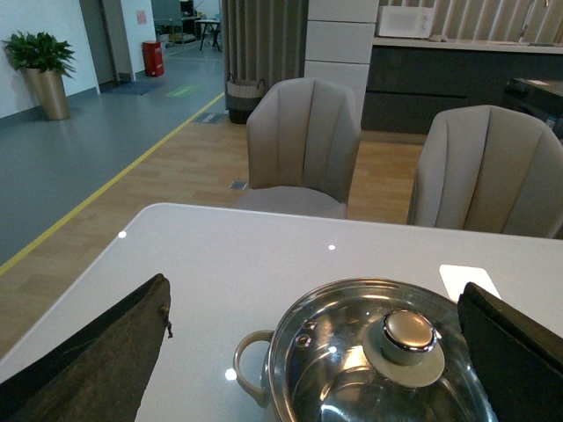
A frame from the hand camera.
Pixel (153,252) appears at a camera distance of 27.3 inches.
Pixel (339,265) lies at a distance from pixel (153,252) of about 14.4 inches.
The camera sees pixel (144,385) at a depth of 3.4 inches.
